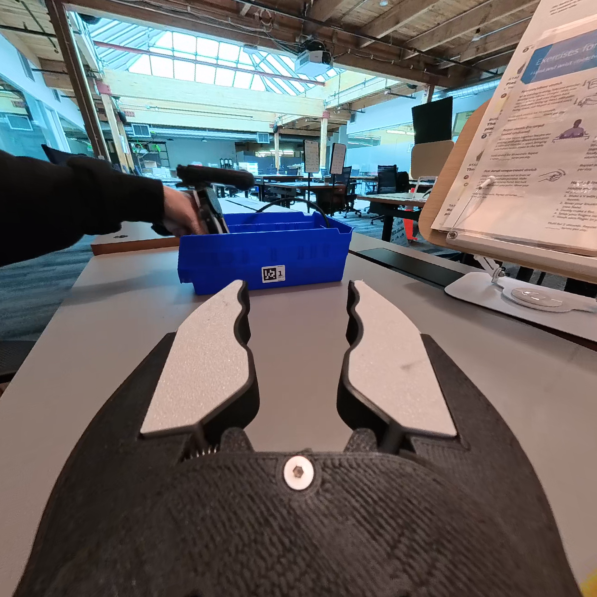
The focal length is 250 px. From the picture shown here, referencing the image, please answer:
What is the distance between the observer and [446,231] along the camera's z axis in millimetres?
380

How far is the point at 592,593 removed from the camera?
123mm

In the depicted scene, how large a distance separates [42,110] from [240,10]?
14.084ft

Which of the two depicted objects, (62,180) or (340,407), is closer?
(340,407)

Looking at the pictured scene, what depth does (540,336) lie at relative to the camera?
1.046 ft

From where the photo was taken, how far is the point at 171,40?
487.0cm

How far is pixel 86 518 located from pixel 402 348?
0.087 meters

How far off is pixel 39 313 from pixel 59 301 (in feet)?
0.621

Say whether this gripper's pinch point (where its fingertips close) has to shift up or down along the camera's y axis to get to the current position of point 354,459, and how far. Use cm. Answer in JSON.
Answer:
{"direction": "down", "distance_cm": 4.2}

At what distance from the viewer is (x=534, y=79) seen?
0.342 metres

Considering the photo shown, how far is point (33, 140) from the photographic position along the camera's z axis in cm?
473.5

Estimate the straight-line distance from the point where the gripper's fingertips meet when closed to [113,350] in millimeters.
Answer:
270

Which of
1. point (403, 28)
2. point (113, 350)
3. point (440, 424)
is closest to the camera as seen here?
point (440, 424)

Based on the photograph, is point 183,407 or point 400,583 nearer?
point 400,583

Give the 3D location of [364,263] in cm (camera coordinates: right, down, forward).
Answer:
(15.3, -8.2, 58.1)

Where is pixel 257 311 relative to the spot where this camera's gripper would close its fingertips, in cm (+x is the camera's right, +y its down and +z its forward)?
(-6.1, 2.8, 23.0)

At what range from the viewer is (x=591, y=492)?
16.3 cm

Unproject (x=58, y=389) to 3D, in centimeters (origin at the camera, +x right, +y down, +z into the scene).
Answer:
(-22.8, 8.7, 23.8)

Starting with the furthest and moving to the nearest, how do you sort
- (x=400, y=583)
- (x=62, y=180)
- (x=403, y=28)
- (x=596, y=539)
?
(x=403, y=28)
(x=62, y=180)
(x=596, y=539)
(x=400, y=583)

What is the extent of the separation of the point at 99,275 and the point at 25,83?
7.042 meters

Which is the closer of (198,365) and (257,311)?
(198,365)

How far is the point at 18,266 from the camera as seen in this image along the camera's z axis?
2.735m

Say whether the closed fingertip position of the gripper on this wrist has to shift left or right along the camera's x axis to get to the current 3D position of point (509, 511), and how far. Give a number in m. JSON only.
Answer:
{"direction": "right", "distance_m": 0.040}

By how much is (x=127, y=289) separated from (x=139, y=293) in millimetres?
35

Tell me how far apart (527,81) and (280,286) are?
18.12 inches

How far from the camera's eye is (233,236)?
380mm

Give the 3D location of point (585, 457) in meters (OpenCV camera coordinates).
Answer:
(0.211, 0.117, 0.184)
